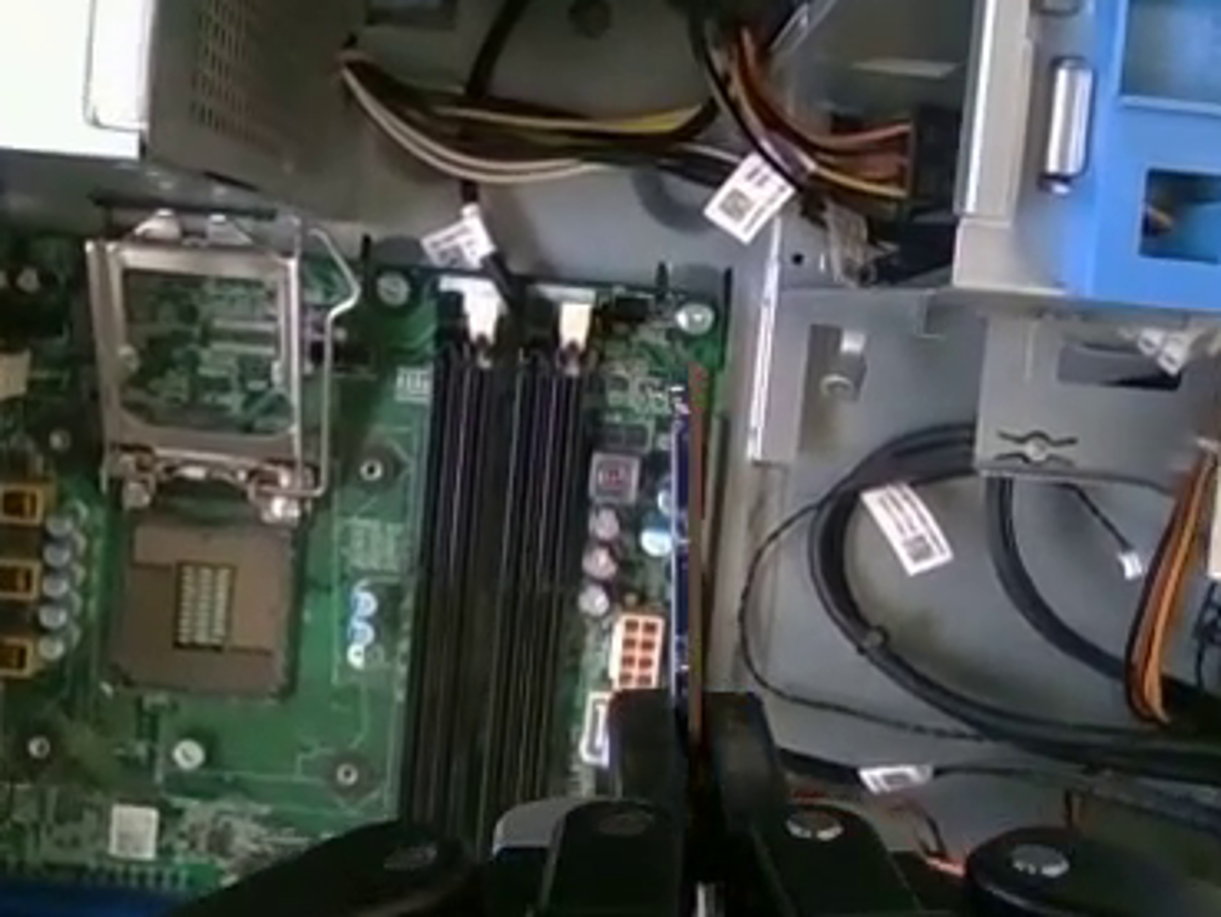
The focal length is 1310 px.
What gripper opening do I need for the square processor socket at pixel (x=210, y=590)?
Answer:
4.1 cm.
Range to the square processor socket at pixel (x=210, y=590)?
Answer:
31.5 cm.
